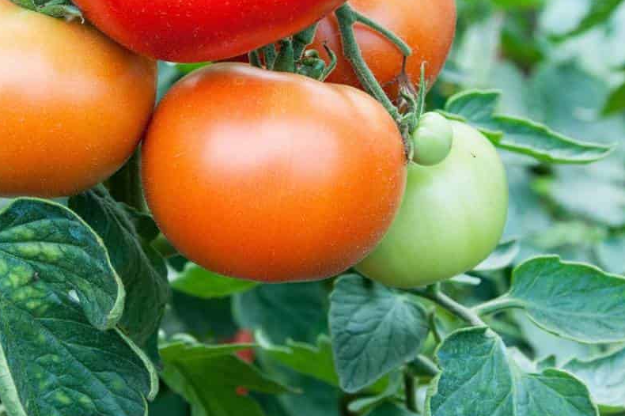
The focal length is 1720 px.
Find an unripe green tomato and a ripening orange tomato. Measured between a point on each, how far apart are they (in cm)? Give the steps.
Unripe green tomato: pixel (444, 217), depth ≈ 47.4 cm
Ripening orange tomato: pixel (10, 90), depth ≈ 43.4 cm
Offset across the image ≈ 12.0 cm
Depth offset = 47.4 − 43.4 = 4.0 cm
Straight-line distance = √(offset across the image² + depth offset²) = √(12.0² + 4.0²) = 12.6 cm
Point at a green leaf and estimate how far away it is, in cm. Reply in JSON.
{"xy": [51, 327], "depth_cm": 43.3}
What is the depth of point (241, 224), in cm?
43.5
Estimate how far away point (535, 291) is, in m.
0.53
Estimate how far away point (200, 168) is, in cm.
44.0
